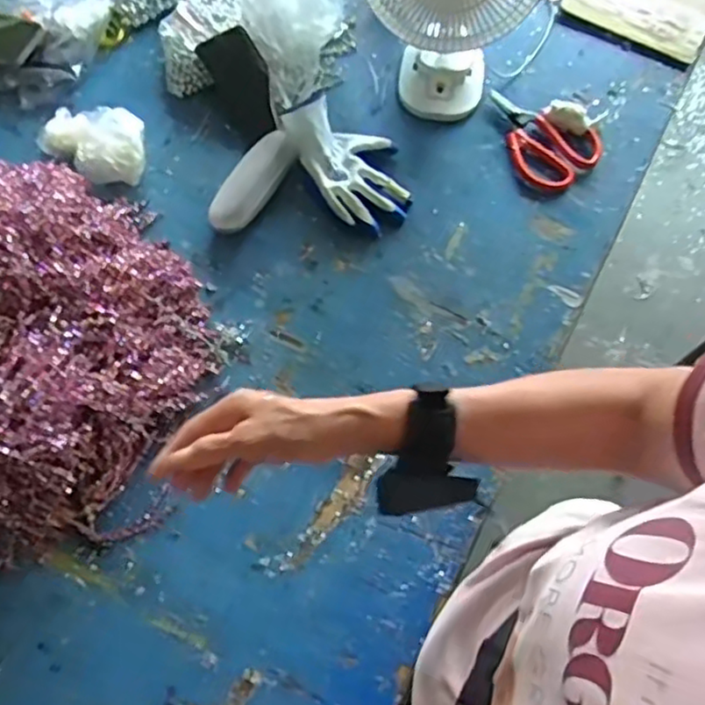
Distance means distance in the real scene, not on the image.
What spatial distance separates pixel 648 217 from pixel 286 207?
3.673ft

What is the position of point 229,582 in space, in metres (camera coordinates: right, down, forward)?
(-0.132, 0.247, 0.714)

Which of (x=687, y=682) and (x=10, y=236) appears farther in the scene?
(x=10, y=236)

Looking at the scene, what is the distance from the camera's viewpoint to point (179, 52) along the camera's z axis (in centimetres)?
91.8

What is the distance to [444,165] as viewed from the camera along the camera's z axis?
0.872m

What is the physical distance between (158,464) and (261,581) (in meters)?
0.297

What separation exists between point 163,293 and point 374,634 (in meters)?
0.452

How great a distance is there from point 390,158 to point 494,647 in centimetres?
63.4

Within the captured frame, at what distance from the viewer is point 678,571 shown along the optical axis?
10.56 inches

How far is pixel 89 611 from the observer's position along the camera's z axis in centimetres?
70.4

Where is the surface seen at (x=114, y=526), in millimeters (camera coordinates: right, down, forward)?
(-261, 191, 728)

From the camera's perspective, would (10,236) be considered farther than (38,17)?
No

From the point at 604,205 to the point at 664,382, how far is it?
1.603ft

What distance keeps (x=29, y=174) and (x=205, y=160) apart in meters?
0.229

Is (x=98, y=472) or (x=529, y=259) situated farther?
(x=529, y=259)

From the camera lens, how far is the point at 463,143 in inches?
35.27

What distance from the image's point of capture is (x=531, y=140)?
88.7 centimetres

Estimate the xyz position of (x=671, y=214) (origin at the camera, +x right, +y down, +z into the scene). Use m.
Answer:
(0.780, -0.338, 1.626)

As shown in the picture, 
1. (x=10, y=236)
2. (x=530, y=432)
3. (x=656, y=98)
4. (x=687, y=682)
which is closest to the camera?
(x=687, y=682)

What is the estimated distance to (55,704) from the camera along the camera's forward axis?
2.200 ft

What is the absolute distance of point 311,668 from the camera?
2.248 feet

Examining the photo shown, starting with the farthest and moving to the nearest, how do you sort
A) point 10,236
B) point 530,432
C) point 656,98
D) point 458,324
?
point 656,98 > point 458,324 > point 10,236 > point 530,432

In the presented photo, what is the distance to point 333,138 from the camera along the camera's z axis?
34.68 inches
